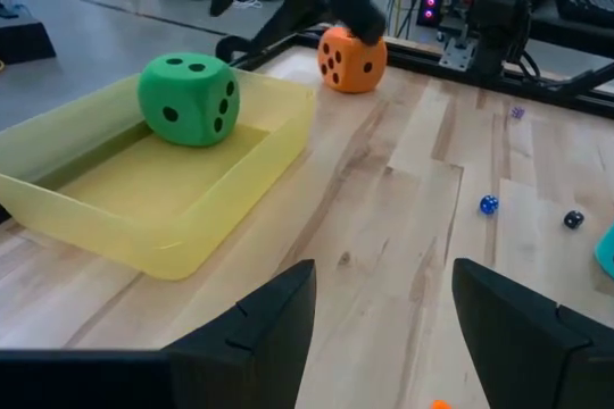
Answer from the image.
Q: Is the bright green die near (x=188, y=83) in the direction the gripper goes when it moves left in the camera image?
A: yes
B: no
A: A
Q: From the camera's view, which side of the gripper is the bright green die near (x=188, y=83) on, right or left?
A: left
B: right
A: A
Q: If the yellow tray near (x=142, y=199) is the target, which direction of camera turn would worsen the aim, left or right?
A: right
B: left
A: A
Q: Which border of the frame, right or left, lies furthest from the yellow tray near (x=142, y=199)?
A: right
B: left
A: A
